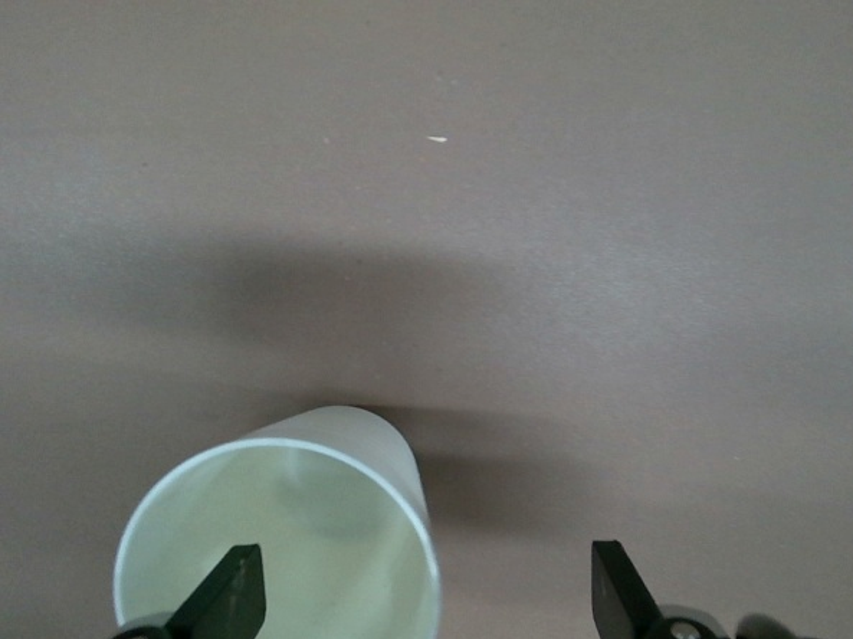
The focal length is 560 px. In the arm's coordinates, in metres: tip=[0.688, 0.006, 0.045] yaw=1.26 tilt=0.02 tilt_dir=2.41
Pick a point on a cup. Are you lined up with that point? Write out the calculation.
Cup: pixel (321, 488)
Spot straight below the gripper: (427, 550)
Offset right in the image ≈ -0.041 m
Offset up in the image ≈ 0.003 m
Image right, in the arm's axes = (cos(yaw), sin(yaw)) = (cos(1.26), sin(1.26)) = (0.306, 0.952)
Image up, in the arm's axes = (-sin(yaw), cos(yaw)) = (-0.952, 0.306)
Move = offset right × image right + offset up × image up = -0.041 × (0.306, 0.952) + 0.003 × (-0.952, 0.306) = (-0.015, -0.038) m
Target = tip + move = (0.688, 0.006) + (-0.015, -0.038) = (0.673, -0.032) m
Length of the move = √((-0.015)² + (-0.038)²) = 0.041 m
Lined up (within 0.02 m)? 0.041 ≥ 0.02, so no
